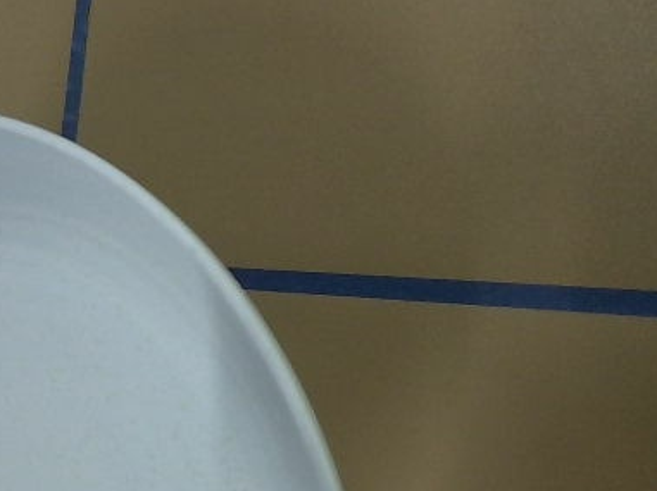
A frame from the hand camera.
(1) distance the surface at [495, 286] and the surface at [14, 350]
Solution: approx. 0.198 metres
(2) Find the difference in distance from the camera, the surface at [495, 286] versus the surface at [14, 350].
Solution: approx. 0.137 metres
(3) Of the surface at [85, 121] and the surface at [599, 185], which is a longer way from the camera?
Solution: the surface at [85, 121]
